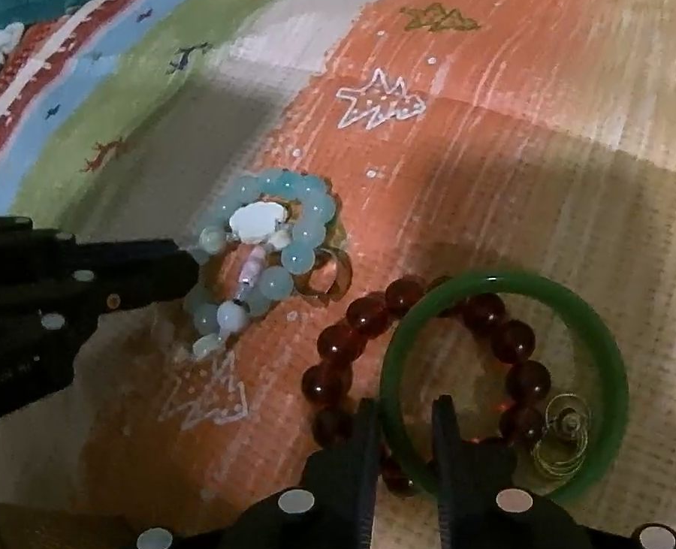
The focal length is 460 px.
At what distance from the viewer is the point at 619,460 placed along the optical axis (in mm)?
107

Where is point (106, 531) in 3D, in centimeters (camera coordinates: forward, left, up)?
(13.8, 9.1, -9.2)

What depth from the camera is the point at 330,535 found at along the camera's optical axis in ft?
0.23

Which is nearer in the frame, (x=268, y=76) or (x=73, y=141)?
(x=268, y=76)

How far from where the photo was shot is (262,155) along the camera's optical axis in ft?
0.65

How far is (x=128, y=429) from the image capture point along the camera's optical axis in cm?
15.6

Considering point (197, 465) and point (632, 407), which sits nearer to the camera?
point (632, 407)

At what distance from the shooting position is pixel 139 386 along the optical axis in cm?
16.3

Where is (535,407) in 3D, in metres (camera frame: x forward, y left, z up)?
(0.121, -0.056, -0.039)

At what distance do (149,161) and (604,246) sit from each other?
0.693 feet

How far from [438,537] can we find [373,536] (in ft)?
0.06

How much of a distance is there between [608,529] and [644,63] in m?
0.20

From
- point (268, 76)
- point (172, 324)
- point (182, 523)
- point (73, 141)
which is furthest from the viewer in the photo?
point (73, 141)

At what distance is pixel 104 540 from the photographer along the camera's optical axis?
133mm

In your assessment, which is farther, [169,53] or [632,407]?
[169,53]

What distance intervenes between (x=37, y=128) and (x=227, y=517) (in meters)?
0.33

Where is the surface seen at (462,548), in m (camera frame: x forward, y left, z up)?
(0.065, -0.019, -0.045)

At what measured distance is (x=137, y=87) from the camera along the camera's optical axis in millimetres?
265

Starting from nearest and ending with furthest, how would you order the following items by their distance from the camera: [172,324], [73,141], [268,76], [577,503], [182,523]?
[577,503] < [182,523] < [172,324] < [268,76] < [73,141]

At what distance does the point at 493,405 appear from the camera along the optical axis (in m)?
0.13

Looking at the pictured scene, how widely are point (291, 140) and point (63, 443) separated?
164 mm

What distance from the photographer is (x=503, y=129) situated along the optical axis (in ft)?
0.55

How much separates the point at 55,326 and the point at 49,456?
10.3cm
